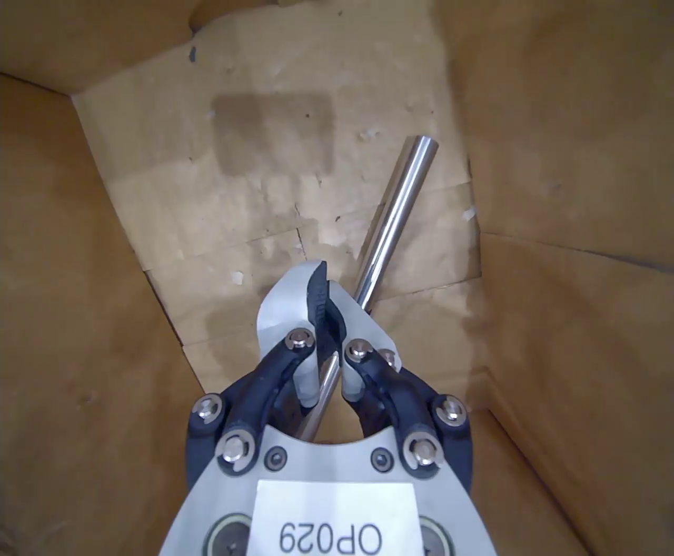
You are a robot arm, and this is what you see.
Estimate the distance between the camera and the spot at (171, 135).
(A) 0.514 meters (B) 2.100 meters (C) 1.039 meters
-> (A) 0.514 meters
What is the depth separation between the spot at (337, 97) and the spot at (204, 202), the farther of the two?
(A) 0.073 meters (B) 0.020 meters (C) 0.038 meters (D) 0.137 meters
-> (A) 0.073 meters
Could you estimate how far the spot at (224, 231) is from the camera?
(A) 0.574 meters (B) 1.234 meters
-> (A) 0.574 meters
How far away from the viewer does the spot at (187, 98) sit?
(A) 0.495 meters (B) 0.320 meters
-> (A) 0.495 meters
Find the depth of the spot at (268, 239).
(A) 0.571 meters (B) 0.824 meters
-> (A) 0.571 meters
What's the depth of the spot at (251, 108) in this frame?
(A) 0.755 meters (B) 0.320 meters (C) 0.209 meters (D) 0.492 meters
-> (D) 0.492 meters
How far is the spot at (337, 97) away from the spot at (251, 108)?
(A) 1.619 meters (B) 0.174 meters (C) 0.365 meters (D) 0.769 meters
-> (B) 0.174 meters
I want to know how far the spot at (268, 239) is from the spot at (171, 135).
(A) 0.158 meters (B) 0.297 meters
-> (B) 0.297 meters
